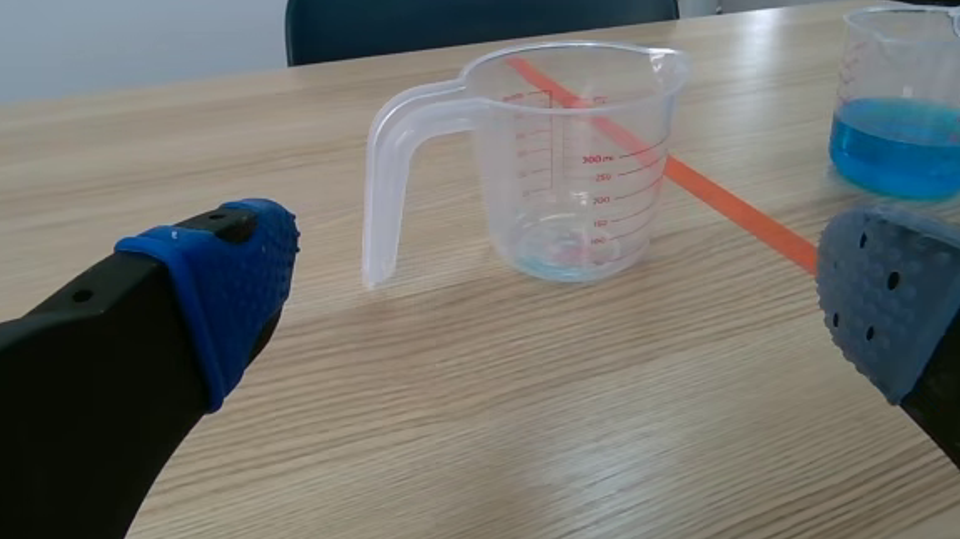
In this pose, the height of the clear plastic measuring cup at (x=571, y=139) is 8.7 cm.
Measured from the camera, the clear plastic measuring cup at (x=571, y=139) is 24.2 cm away.
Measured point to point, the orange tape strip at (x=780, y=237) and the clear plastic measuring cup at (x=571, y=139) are 14.4 cm apart.
